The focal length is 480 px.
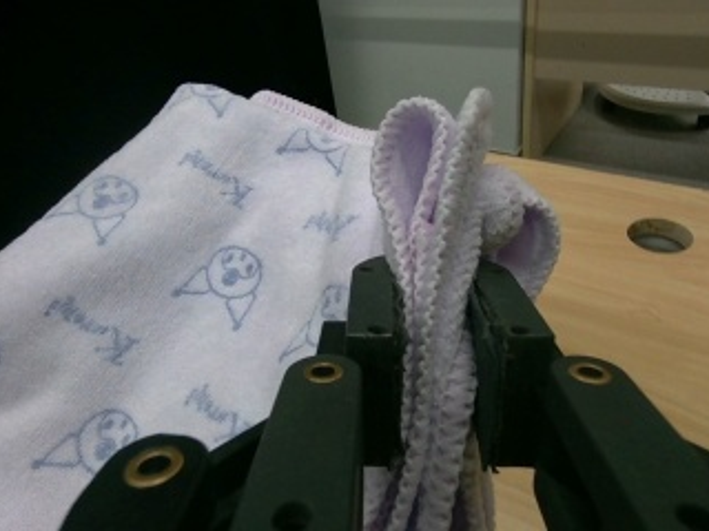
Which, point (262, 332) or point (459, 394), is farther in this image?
point (262, 332)

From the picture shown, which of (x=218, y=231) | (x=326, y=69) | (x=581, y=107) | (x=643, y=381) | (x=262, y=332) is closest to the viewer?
(x=262, y=332)

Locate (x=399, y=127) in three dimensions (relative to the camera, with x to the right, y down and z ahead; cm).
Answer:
(1.1, -3.3, 11.3)

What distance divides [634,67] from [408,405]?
1425 mm

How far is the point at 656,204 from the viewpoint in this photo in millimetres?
415

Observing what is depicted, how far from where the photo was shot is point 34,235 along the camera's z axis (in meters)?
0.150

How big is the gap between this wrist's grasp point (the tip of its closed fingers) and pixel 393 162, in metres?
0.034

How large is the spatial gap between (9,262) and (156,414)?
6.2 cm

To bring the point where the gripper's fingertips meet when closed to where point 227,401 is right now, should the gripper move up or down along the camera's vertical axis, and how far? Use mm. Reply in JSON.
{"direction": "down", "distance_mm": 27}

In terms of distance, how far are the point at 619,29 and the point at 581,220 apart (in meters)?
1.043

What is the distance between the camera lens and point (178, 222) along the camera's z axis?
156 millimetres

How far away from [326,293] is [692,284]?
32.1cm

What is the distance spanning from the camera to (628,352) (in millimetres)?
303

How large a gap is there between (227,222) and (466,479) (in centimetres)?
11.3

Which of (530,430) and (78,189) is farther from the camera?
(78,189)

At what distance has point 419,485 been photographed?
0.083m

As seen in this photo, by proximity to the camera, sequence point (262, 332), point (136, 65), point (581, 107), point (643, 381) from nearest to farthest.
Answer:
1. point (262, 332)
2. point (643, 381)
3. point (136, 65)
4. point (581, 107)

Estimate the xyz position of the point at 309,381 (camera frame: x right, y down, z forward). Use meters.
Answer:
(-0.006, 0.017, 0.069)

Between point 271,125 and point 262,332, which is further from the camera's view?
point 271,125

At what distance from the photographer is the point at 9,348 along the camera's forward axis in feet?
0.436

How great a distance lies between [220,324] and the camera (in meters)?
0.145

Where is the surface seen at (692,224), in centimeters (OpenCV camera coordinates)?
(28.5, -3.5, 38.6)

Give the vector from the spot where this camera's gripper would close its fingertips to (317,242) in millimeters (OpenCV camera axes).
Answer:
(-28, -16, 48)

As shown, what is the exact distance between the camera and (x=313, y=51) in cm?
144.2

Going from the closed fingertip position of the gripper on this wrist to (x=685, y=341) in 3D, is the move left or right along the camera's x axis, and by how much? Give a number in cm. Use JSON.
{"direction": "right", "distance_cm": 20.2}

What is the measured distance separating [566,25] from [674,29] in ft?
0.837

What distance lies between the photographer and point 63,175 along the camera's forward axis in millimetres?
1064
